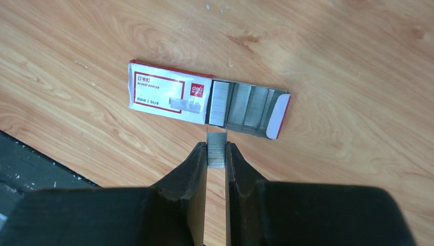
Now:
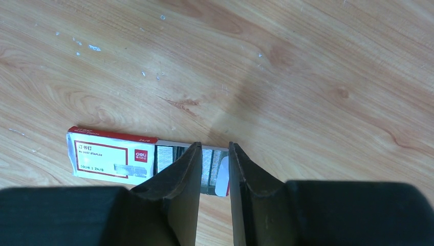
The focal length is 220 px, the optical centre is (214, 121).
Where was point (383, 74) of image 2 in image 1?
out of view
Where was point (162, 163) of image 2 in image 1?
[216, 99]
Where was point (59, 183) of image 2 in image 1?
[113, 118]
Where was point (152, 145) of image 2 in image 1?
[209, 80]
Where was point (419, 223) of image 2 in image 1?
on the gripper
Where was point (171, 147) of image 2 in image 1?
[227, 83]
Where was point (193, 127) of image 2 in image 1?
[250, 65]
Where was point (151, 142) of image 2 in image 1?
[208, 77]
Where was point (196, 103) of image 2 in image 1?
[257, 40]
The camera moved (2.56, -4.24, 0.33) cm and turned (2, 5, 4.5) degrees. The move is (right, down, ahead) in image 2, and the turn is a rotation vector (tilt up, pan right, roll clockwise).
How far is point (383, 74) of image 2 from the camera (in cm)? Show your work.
In image 1: out of view, so can't triangulate
Depth ≈ 14.6 cm
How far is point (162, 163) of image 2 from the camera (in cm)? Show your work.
In image 1: (216, 99)
Lens distortion: small
Corrected for the turn = (216, 99) rotated by (-2, -5, -4.5) degrees = (195, 107)
Parallax in y = 107 − 163 = -56 px
Pixels from centre = 107 − 121 = -14 px
Depth = (focal length × move down − pixels from centre × move ahead) / parallax = (220 × (-4.24) − (-14) × 0.33) / (-56) = (-932.8 − (-4.62)) / (-56) = -928.18 / (-56) = 16.6 cm
